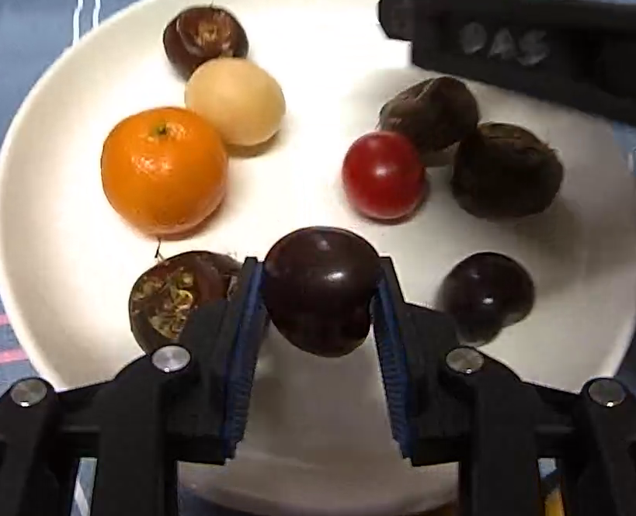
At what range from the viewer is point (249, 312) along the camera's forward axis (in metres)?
0.102

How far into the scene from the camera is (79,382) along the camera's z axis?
12.1 centimetres

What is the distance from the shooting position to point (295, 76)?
21.5 cm

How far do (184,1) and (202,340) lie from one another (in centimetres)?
19.0

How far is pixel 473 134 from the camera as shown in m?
0.181

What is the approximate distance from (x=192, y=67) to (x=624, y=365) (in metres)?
0.226

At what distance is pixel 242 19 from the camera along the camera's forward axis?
21.9 cm

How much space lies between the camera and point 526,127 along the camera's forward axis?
0.671 feet

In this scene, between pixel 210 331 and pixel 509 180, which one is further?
pixel 509 180

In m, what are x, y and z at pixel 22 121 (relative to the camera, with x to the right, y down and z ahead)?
(-0.117, -0.048, 0.157)

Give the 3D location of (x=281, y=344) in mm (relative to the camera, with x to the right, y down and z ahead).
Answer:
(-12, 29, 156)

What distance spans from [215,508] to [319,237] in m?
0.091

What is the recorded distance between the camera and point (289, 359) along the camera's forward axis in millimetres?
154

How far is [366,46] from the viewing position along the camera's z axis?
0.739ft

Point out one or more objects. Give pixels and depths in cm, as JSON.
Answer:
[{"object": "pale round fruit", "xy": [237, 101], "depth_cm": 17.1}, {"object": "red tomato", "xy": [384, 173], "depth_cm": 16.5}, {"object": "white plate", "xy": [68, 122], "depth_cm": 17.6}, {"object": "dark purple plum", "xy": [321, 299], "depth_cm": 10.8}]

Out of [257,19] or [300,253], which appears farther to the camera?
[257,19]

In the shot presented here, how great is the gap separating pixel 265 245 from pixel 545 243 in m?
0.112

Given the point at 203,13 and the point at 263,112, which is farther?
the point at 203,13
